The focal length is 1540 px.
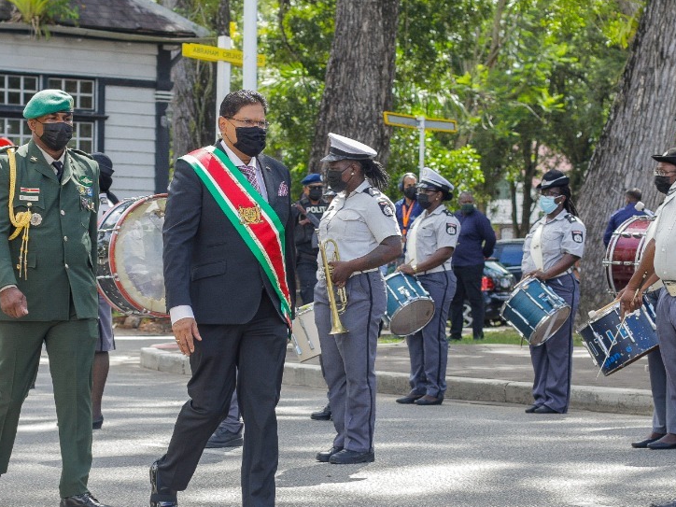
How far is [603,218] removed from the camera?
18932 millimetres

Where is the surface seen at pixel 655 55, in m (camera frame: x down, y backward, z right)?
(-2.43, -18.72, 3.90)

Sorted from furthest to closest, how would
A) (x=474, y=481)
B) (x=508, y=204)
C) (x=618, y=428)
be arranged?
(x=508, y=204), (x=618, y=428), (x=474, y=481)

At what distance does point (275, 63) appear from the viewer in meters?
37.1

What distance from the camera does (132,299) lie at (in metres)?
9.64

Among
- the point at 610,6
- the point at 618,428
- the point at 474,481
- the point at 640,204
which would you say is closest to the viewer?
the point at 474,481

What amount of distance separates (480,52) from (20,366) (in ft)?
122

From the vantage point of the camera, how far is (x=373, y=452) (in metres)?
9.62

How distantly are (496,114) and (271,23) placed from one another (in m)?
7.08

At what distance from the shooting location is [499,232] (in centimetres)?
6742

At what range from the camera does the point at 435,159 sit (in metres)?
39.9

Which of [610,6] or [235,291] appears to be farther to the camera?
[610,6]

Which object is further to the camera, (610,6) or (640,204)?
(610,6)

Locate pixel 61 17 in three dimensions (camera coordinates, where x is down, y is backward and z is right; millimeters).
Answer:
(-3786, -24896, -4430)

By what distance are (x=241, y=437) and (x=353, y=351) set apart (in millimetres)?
1268

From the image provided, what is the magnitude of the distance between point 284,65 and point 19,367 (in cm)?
3028

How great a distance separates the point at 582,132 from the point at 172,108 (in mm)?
21370

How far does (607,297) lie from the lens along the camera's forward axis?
61.1 ft

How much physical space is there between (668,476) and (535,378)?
3645 millimetres

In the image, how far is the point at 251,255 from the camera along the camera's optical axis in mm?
6942

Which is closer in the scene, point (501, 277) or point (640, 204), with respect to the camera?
point (640, 204)

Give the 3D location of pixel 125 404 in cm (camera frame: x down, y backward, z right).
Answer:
(124, -1281, -174)

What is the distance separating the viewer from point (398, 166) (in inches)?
1520
